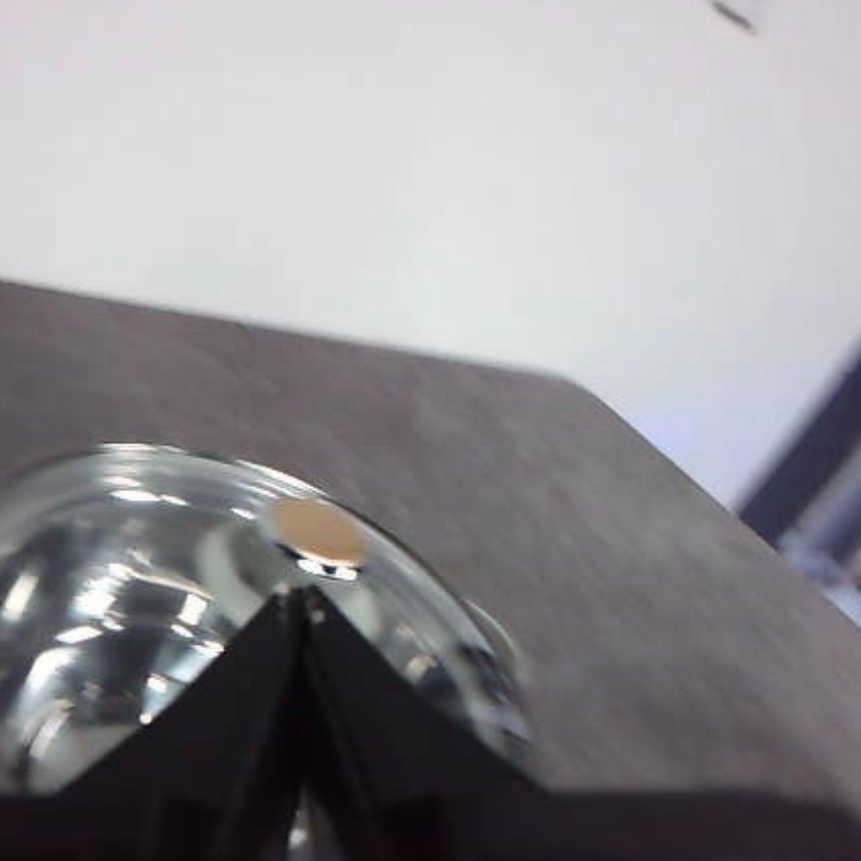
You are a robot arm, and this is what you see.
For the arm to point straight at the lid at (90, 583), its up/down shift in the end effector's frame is 13.1 centimetres down.
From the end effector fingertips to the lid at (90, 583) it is 28.6 centimetres.
